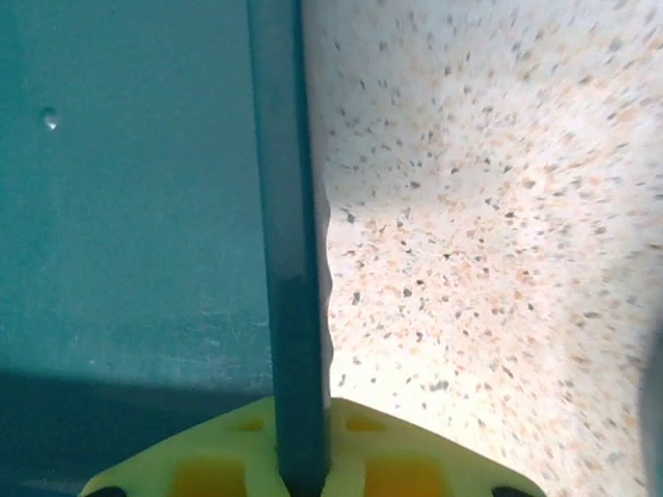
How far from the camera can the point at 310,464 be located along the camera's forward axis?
2.63 inches

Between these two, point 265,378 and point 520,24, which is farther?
point 520,24

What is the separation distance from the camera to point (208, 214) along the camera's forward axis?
14.9cm

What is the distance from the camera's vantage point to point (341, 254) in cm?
22.1

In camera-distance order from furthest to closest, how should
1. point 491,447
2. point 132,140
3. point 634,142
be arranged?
point 491,447, point 634,142, point 132,140

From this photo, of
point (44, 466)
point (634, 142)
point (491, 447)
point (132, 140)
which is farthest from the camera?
point (491, 447)

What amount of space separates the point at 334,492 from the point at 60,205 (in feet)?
0.419

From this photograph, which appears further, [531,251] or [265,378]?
[531,251]

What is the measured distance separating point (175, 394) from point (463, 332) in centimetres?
11.0

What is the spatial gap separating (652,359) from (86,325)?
189 mm

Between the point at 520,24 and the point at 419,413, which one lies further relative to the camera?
the point at 419,413

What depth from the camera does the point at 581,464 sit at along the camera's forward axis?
0.209 meters

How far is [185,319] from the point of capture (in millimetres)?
156

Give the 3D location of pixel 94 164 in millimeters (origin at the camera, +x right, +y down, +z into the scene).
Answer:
(-67, -24, 151)

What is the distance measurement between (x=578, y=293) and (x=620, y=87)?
7.3 centimetres

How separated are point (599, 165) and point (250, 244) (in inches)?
5.06

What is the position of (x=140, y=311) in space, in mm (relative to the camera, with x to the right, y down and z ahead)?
(-55, 18, 157)

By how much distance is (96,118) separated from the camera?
148 mm

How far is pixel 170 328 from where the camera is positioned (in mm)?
157

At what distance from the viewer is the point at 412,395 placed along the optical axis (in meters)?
0.220

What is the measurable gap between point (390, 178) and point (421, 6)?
6.6 cm

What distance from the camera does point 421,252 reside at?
214mm

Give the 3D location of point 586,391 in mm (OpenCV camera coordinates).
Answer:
(92, 51, 205)
